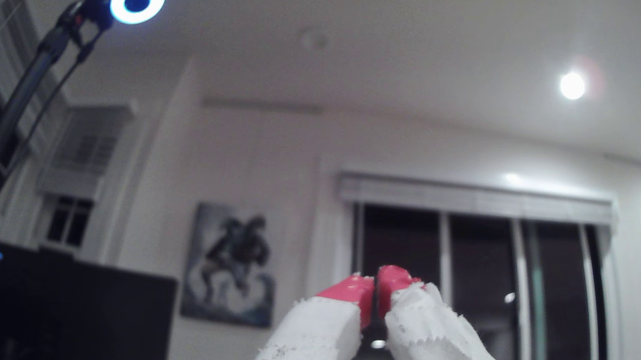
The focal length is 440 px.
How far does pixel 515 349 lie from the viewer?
118.5cm

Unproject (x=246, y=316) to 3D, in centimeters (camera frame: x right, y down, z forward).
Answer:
(-21.0, 38.3, 116.2)

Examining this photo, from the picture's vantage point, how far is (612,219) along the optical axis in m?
1.338

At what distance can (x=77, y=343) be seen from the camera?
0.474 metres

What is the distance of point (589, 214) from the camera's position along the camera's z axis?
1.353m

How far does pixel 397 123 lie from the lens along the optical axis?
153.4 cm

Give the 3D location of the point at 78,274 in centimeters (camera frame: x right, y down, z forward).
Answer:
(-35.8, 13.5, 52.8)

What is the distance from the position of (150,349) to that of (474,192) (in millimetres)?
1177

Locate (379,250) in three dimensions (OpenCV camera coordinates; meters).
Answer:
(0.184, 0.221, 1.344)

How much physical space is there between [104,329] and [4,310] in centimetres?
23.1

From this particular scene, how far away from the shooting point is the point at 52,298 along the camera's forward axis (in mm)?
504

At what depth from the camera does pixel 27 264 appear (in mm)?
528

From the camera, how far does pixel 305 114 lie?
1.535 m

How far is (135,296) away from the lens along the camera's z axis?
0.521 m

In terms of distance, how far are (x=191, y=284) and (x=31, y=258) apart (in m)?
0.699
